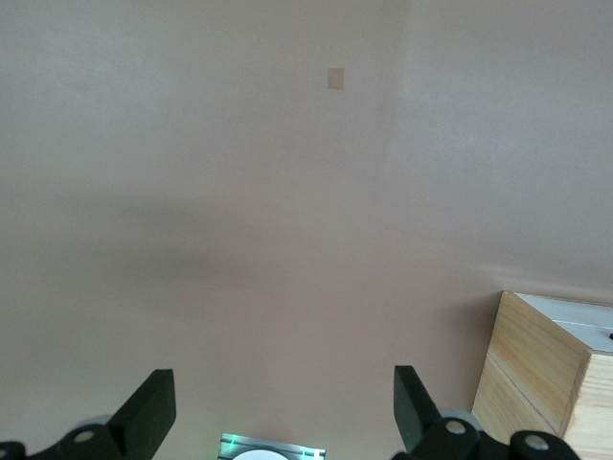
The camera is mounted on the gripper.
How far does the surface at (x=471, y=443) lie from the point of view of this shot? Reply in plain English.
Close to 9.8 cm.
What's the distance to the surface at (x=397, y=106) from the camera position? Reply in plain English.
Approximately 55.2 cm.
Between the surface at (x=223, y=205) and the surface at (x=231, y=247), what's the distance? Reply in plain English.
It's about 6.9 cm.
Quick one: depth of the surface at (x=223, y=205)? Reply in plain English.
I'd estimate 58.9 cm.
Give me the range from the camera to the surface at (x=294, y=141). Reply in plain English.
It's 56.6 cm away.
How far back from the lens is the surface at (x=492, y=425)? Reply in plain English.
It's roughly 58.2 cm from the lens.
